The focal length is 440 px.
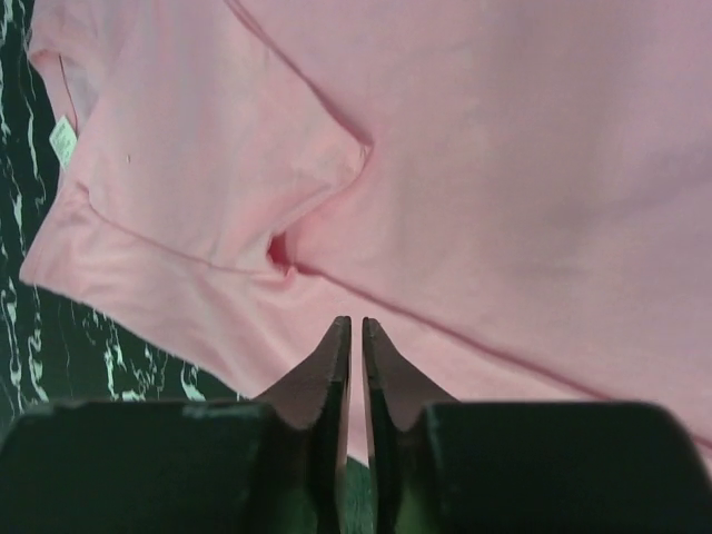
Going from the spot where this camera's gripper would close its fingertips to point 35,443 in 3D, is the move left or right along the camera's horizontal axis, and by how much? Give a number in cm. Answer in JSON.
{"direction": "left", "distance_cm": 2.3}

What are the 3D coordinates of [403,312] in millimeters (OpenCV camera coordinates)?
(23, 22, 233)

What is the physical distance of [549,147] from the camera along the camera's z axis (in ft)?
0.614

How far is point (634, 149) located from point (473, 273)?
0.276 feet

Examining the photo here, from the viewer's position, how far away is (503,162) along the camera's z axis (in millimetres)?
197

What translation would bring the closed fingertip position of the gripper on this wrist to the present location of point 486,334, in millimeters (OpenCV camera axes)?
(64, 12, 66)

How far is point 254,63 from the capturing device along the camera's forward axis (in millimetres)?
244

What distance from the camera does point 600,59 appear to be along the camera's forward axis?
6.80 inches

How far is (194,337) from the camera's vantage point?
1.003 feet

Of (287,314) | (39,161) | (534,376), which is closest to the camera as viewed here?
(534,376)

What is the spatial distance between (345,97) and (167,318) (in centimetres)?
20.3

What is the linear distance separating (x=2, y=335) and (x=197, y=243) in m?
0.314

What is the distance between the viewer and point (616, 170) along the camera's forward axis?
17.8 centimetres

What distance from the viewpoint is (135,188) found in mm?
310

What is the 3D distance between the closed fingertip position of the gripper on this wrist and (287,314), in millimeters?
124

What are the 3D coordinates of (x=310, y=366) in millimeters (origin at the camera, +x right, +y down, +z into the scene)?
(-11, 22, 101)

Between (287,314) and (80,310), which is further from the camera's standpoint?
(80,310)

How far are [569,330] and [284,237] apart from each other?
0.525 feet

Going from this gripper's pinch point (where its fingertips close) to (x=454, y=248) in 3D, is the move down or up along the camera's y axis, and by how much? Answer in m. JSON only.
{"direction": "up", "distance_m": 0.031}

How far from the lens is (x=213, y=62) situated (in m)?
0.257

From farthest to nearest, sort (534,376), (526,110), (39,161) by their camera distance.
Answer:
(39,161) → (534,376) → (526,110)

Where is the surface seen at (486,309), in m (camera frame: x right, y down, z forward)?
(0.062, 0.019, 0.213)

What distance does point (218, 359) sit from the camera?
29.9 cm

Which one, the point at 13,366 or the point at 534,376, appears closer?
the point at 534,376

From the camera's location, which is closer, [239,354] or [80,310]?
[239,354]

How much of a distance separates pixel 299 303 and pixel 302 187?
68 millimetres

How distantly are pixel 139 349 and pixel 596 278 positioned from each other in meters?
0.325
